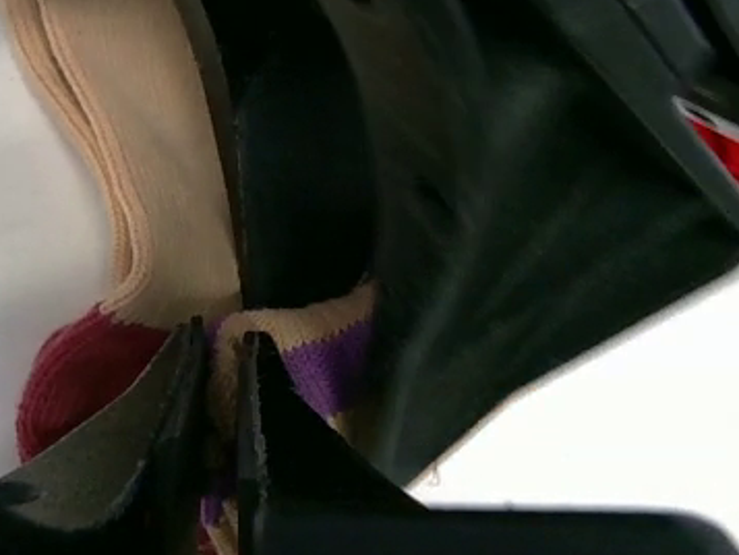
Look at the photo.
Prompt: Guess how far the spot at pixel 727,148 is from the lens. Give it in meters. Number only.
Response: 0.274

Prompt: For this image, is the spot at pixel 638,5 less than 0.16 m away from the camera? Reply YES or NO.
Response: YES

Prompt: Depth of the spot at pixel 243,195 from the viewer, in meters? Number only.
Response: 0.142

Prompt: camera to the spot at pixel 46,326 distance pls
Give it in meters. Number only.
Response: 0.159

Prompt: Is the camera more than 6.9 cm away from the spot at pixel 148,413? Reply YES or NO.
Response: YES

